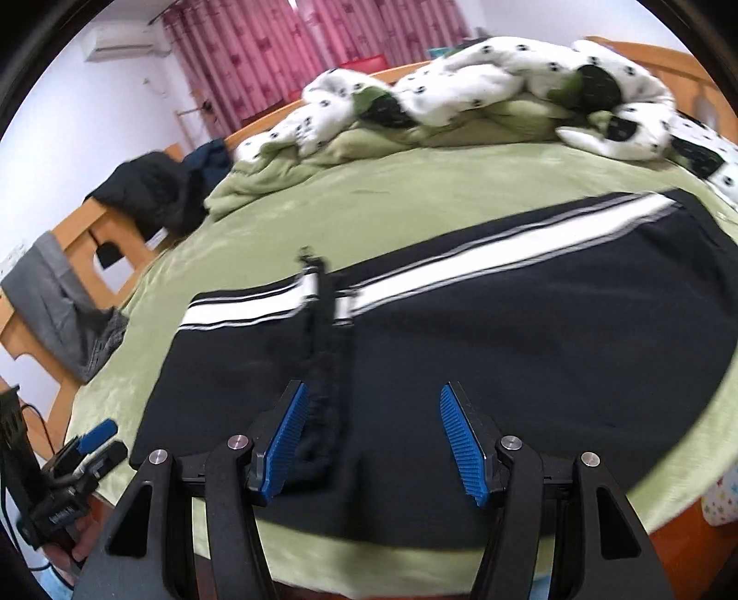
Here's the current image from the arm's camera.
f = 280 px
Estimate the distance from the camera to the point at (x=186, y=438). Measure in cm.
19.1
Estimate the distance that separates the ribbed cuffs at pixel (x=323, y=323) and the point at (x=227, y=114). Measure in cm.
267.0
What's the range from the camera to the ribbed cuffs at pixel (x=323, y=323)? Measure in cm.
24.3
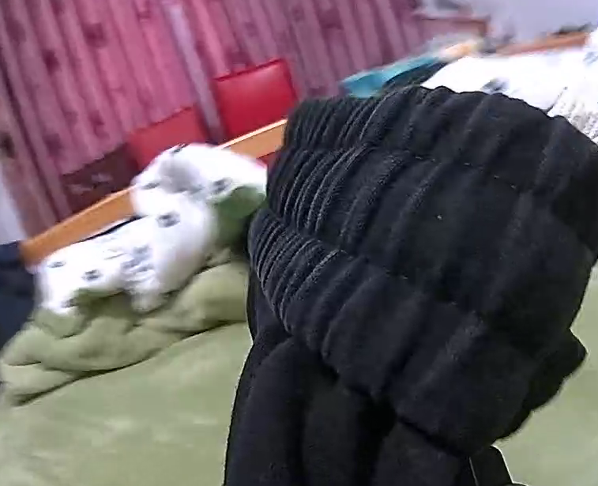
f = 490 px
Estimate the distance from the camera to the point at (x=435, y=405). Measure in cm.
7.2
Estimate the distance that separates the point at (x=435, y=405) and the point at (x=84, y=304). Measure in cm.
87.8
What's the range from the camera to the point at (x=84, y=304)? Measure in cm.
83.7
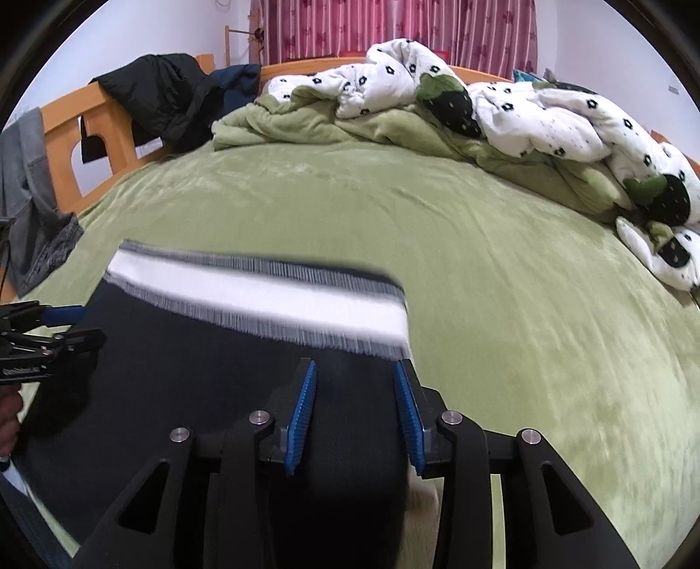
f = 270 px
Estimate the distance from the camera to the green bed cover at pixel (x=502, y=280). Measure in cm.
25.5
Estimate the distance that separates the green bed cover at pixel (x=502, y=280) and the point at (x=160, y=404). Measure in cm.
31.4
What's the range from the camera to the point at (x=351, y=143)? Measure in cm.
57.0
